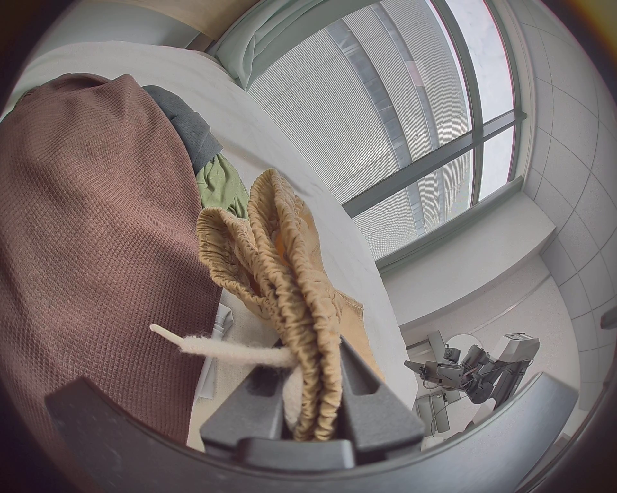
What's the camera depth reading for point [164, 332]? I need it in centimeters. Tell me briefly.
Answer:
Looks like 7.5cm.
How far does point [375, 287] lie from the point of view of this shot? I need it in centimeters. Tell me briefly.
Answer:
About 88.7cm from the camera.
depth of point [319, 105]
I need it in centimeters. Tell me briefly.
Answer:
The depth is 84.9cm.
